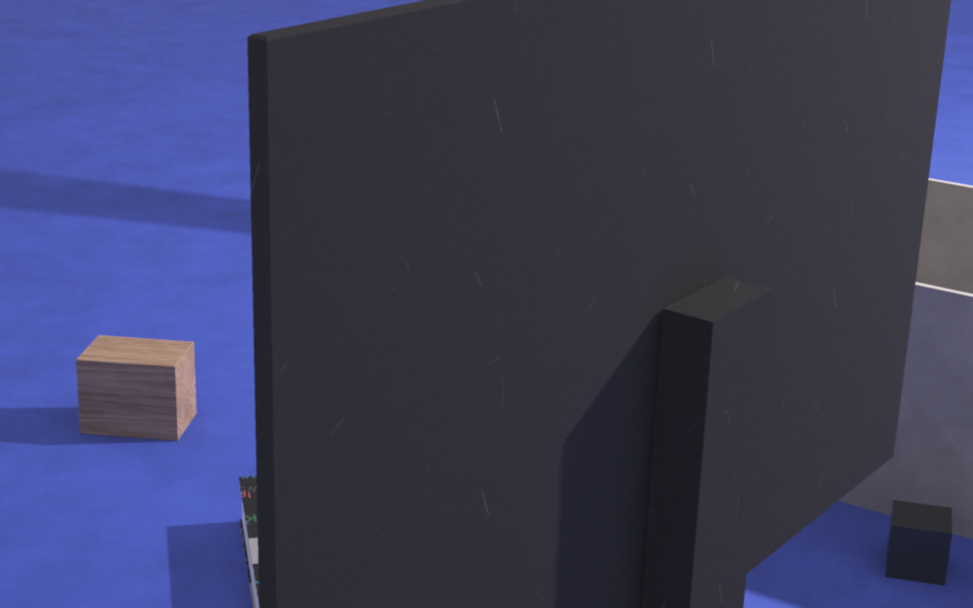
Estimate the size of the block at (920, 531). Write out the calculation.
Real size ≈ 5.1 cm
Endpoints: (914, 580), (924, 504)
Size in the image = sqrt((924 - 914)^2 + (580 - 504)^2) = 77 px
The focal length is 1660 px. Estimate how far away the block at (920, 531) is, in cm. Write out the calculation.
Depth = focal length * real size / size in the image = 1660 * 5.1 / 77 = 109.9 cm
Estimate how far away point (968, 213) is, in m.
1.325
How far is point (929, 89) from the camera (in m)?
0.916
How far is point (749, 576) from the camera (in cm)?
106.7
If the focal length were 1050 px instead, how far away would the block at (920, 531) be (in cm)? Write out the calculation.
Depth = focal length * real size / size in the image = 1050 * 5.1 / 77 = 69.5 cm
